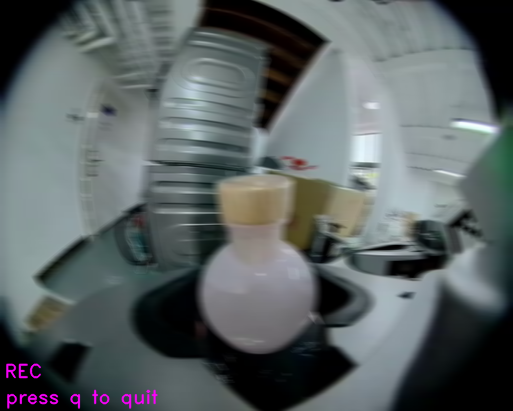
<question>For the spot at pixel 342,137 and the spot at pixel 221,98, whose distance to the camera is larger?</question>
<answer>The spot at pixel 342,137 sits farther back.</answer>
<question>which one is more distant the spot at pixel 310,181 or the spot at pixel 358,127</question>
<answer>It's the spot at pixel 358,127.</answer>
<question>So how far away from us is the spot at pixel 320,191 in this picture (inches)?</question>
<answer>Estimated at 19 in.</answer>
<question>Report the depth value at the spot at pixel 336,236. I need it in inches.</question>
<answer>Around 15 in.</answer>
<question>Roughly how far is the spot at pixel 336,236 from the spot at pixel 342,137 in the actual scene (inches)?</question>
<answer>It comes to 37 in.</answer>
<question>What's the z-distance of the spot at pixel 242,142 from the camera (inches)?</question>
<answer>The spot at pixel 242,142 sits about 20 in away.</answer>
